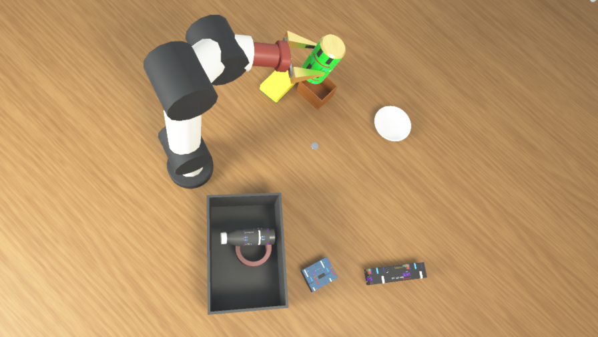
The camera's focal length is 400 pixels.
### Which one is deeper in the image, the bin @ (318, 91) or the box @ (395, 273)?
the bin

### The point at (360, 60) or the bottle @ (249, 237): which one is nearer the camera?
the bottle @ (249, 237)

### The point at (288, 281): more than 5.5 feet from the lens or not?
nope

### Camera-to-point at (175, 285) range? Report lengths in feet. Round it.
4 feet

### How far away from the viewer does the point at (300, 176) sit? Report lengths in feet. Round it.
4 feet

